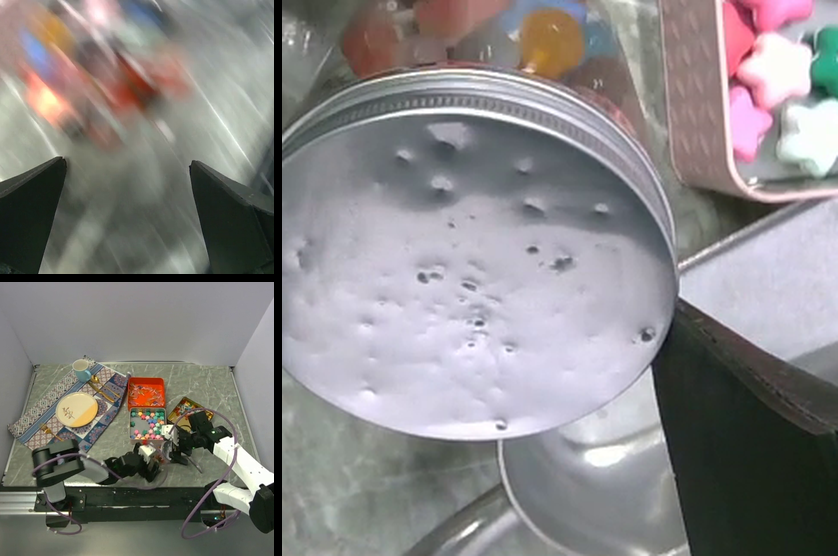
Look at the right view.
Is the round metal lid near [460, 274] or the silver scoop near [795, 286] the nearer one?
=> round metal lid
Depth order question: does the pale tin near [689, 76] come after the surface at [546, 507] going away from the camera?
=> No
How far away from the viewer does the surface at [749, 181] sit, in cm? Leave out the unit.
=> 23.4
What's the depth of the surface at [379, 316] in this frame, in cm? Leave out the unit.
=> 12.2
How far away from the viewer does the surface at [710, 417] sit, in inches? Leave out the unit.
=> 4.5
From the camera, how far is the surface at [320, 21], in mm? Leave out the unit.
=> 208
